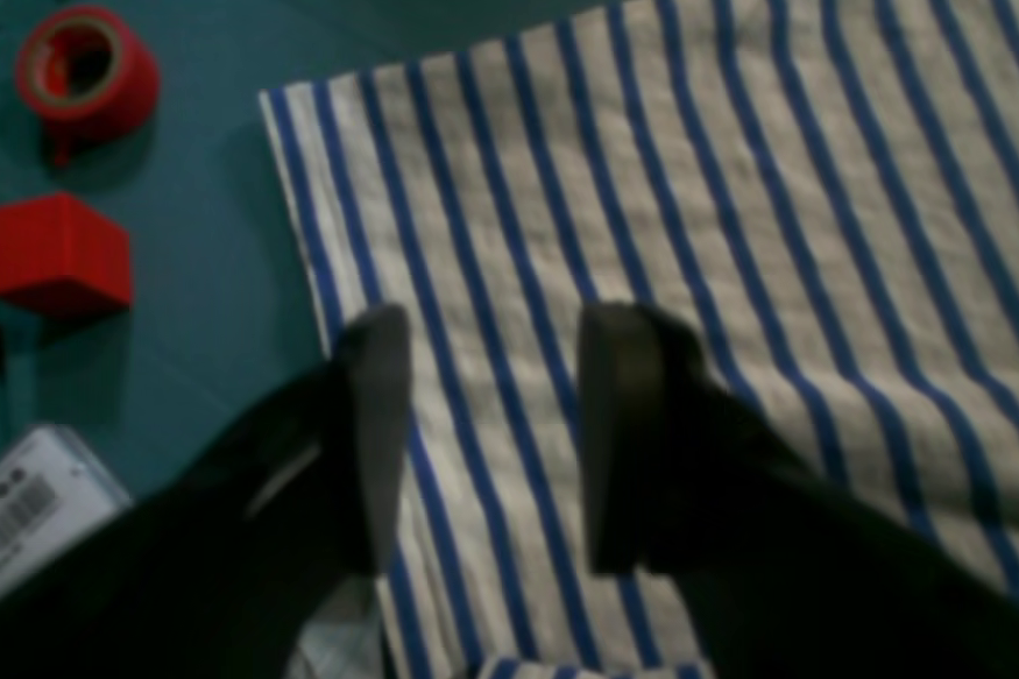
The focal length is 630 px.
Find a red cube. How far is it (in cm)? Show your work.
Location: (56, 254)
Edge pixels: (58, 192), (58, 319)
Apparent size = 319 - 192 = 127 px
Real size ~ 4.5 cm
Depth = focal length * real size / apparent size = 630 * 4.5 / 127 = 22.3 cm
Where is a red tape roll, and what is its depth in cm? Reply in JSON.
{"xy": [85, 72], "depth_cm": 25.3}
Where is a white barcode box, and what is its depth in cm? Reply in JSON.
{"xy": [28, 514], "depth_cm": 20.1}
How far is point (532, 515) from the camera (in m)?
0.199
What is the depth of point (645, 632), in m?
0.190
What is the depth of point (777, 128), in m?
0.213
